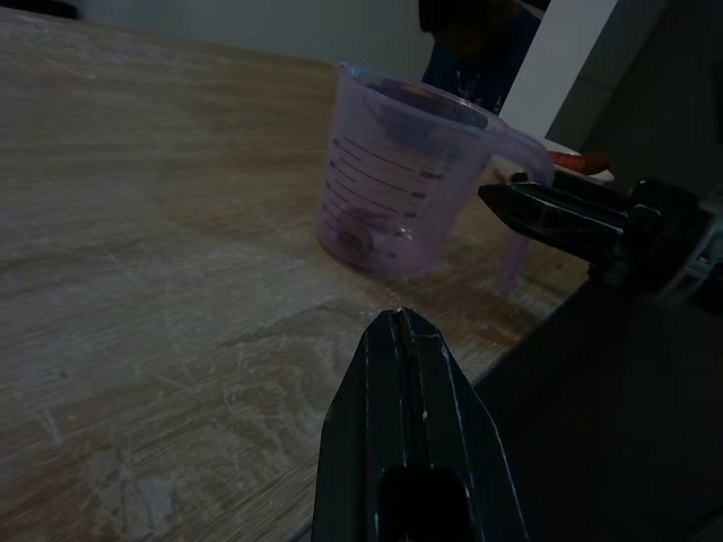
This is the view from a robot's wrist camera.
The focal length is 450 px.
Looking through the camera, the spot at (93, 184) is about 10.5 inches away.
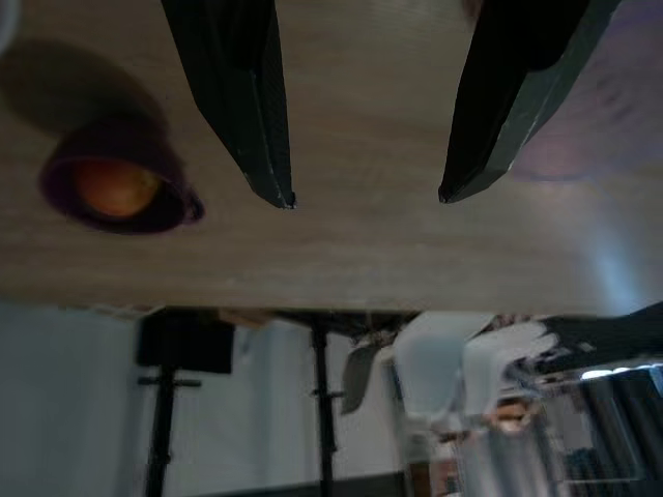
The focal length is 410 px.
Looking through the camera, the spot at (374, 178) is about 15.4 inches away.
